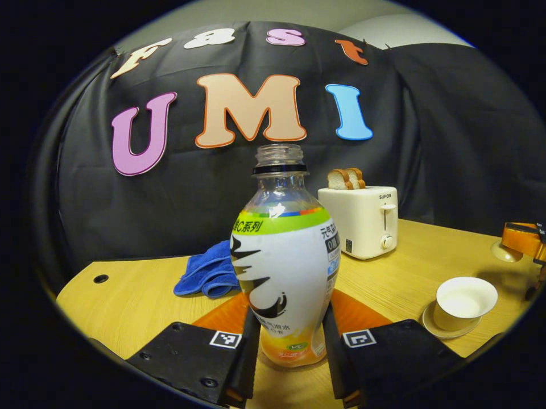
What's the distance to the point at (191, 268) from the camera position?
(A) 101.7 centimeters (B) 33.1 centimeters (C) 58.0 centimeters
B

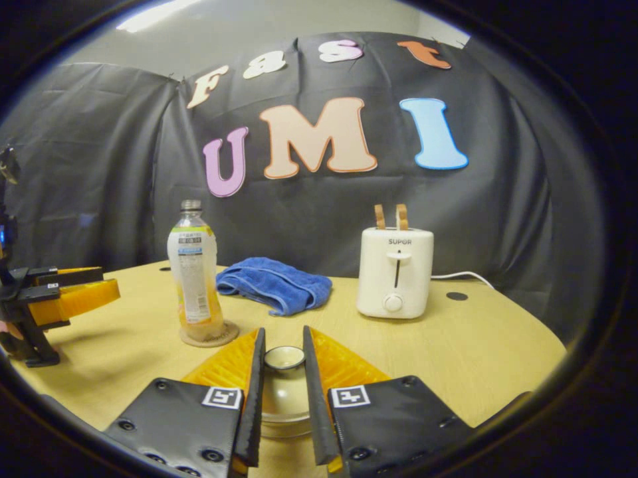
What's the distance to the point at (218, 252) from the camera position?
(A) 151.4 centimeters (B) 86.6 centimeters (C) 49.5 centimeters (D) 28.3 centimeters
B

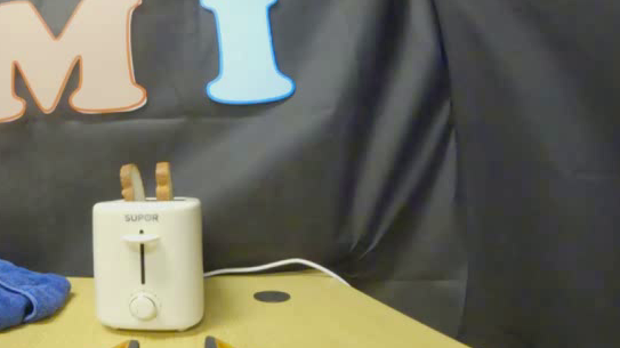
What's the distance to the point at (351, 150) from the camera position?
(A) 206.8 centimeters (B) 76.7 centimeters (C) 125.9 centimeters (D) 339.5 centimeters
B

